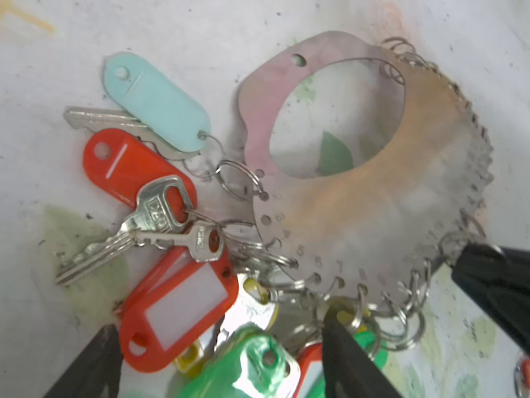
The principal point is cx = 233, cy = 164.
Where would the white label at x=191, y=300 be in the camera's coordinate system (x right, y up, z backward)? Give x, y, z in centimetres.
Answer: (-1.2, -5.0, -12.3)
Please report the offset of the yellow cross from the fingertips as a signed x, y, z triple in centimetres along the camera axes x right, y up, z backward.
Answer: (-7.5, 9.9, -1.9)
